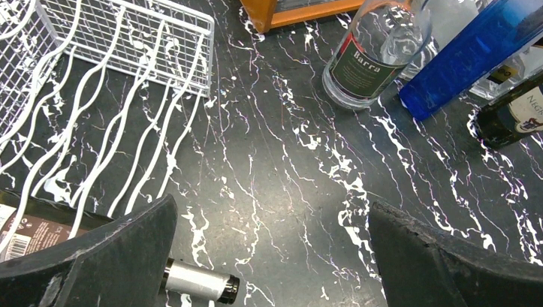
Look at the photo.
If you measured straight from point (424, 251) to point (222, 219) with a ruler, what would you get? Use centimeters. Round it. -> 32
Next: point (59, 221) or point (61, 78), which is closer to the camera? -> point (59, 221)
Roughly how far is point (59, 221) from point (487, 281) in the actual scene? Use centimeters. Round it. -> 32
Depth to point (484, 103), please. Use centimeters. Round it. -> 56
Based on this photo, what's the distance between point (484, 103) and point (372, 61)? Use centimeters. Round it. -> 30
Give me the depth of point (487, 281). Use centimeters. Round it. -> 6
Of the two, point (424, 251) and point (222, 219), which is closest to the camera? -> point (424, 251)
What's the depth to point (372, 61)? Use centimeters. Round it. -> 39
